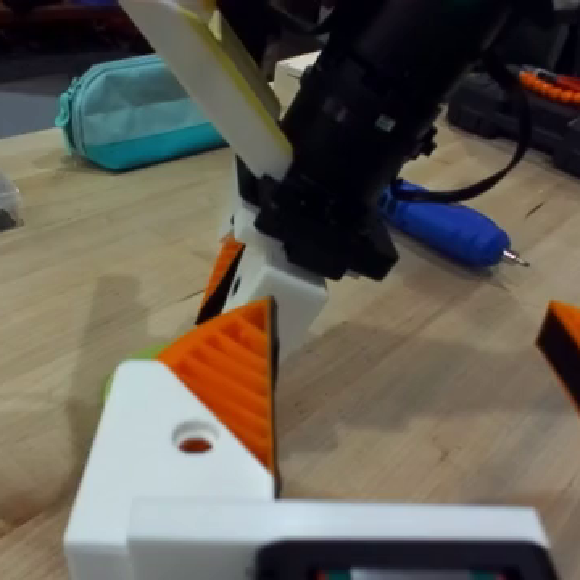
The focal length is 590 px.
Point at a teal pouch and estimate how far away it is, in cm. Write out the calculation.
Pixel: (137, 110)
Endpoints: (121, 59), (147, 163)
Span in pixels = sqrt((147 - 121)**2 + (163 - 59)**2) = 107 px
Actual span ~ 9.9 cm
Distance from the camera = focal length * actual span / span in pixels = 590 * 9.9 / 107 = 54.6 cm
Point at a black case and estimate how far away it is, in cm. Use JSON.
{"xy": [564, 120], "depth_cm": 72.5}
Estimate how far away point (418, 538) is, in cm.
8.5
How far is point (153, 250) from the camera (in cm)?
48.5
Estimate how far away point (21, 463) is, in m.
0.313
